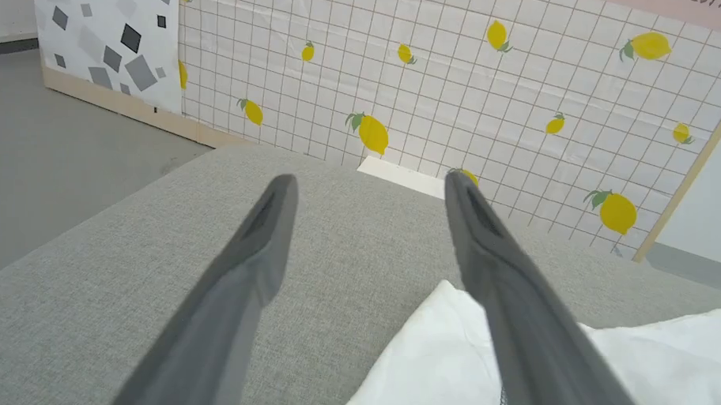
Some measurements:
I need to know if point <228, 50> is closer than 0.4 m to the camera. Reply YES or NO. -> NO
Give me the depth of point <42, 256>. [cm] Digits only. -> 28
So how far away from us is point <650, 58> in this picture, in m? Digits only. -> 0.72
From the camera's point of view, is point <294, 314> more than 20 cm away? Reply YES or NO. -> YES
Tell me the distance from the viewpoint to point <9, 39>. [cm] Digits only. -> 140
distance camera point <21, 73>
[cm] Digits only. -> 133
